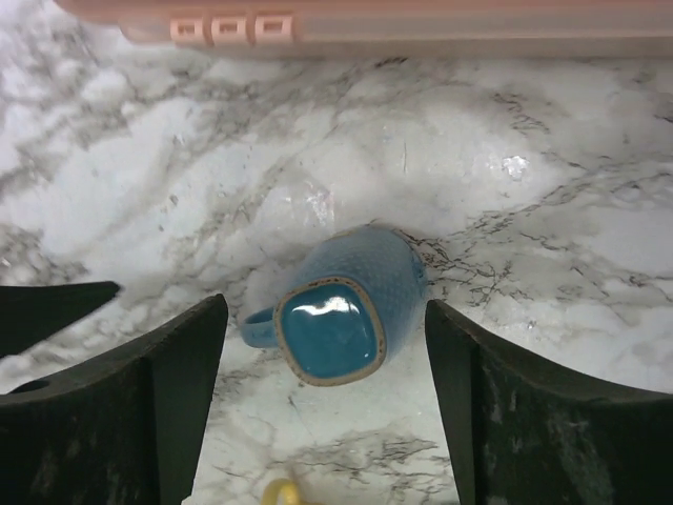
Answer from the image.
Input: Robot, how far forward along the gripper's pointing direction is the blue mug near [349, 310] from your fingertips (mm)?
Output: 15 mm.
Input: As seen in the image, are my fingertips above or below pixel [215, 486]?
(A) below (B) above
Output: B
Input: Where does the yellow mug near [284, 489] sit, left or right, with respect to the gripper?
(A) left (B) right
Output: A
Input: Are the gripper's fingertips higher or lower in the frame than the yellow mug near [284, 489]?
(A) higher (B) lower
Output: A
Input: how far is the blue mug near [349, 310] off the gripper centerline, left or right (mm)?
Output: 10 mm right.
